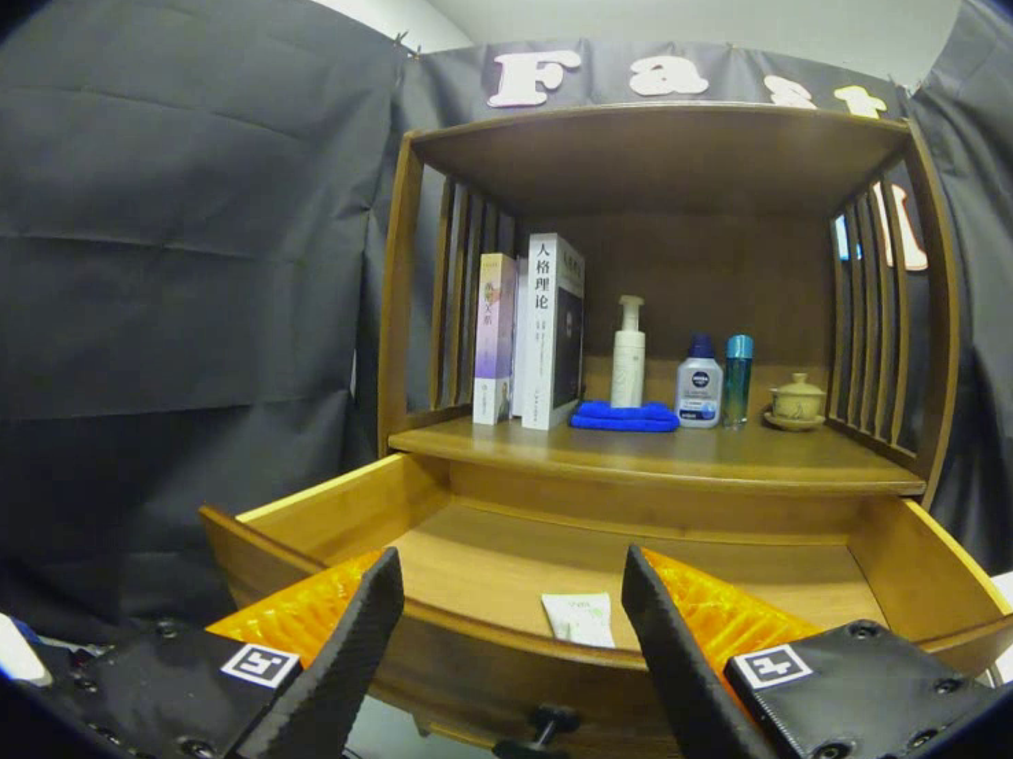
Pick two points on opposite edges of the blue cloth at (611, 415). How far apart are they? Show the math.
Actual size: about 12.8 cm
Edges: (573, 415), (676, 417)
Size in the image = sqrt((676 - 573)^2 + (417 - 415)^2) = 103 px
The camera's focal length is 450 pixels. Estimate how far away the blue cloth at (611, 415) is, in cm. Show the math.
Distance from the camera = focal length * actual size / size in the image = 450 * 12.8 / 103 = 55.9 cm
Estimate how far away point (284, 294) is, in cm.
87.0
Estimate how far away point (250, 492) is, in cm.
79.0
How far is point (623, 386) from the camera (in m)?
0.595
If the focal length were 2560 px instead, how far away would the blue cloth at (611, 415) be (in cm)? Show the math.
Distance from the camera = focal length * actual size / size in the image = 2560 * 12.8 / 103 = 318.1 cm
